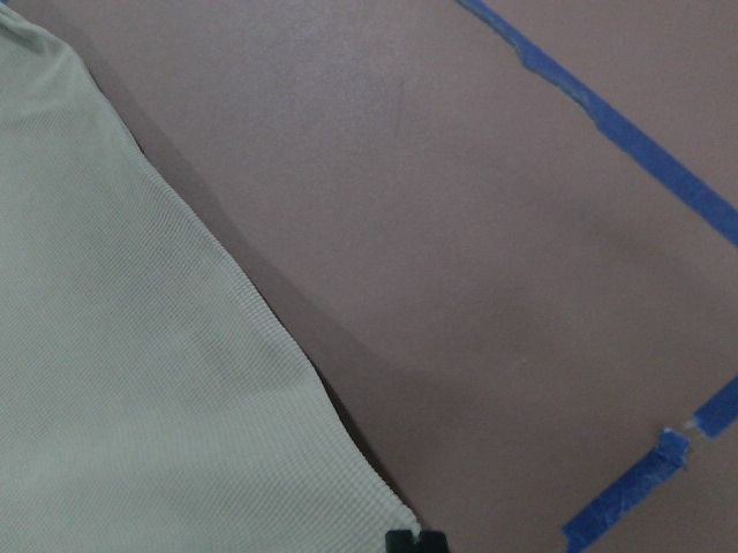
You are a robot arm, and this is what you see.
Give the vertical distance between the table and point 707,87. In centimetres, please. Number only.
0.0

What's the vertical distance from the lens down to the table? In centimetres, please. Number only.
21.3

